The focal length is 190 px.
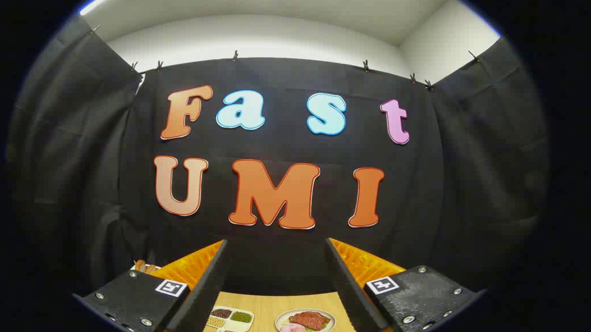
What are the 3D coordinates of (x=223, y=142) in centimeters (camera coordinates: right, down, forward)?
(-31.3, -12.1, 77.3)

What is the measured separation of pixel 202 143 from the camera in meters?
0.766

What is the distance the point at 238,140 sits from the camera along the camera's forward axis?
2.553 ft

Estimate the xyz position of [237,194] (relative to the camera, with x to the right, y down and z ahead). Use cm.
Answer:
(-23.7, 13.6, 73.7)

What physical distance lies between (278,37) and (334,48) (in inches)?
21.08

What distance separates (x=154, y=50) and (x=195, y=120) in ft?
4.768

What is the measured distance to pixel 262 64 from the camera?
2.847 feet

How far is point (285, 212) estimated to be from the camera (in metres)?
0.740

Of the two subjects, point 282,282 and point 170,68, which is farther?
point 170,68

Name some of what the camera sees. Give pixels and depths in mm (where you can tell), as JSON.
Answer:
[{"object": "small square marker", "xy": [171, 287], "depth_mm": 57}, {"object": "black cloth wall", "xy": [278, 146], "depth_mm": 785}, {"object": "cream compartment tray", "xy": [230, 319]}]

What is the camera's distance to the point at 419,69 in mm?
1432

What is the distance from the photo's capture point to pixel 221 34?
123.3cm

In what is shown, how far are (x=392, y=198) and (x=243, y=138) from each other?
0.750 metres

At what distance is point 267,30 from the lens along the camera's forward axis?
133.5cm

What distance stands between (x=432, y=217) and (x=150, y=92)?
183.4 centimetres

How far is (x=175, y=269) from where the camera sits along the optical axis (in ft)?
0.273

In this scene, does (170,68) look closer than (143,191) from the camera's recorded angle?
No
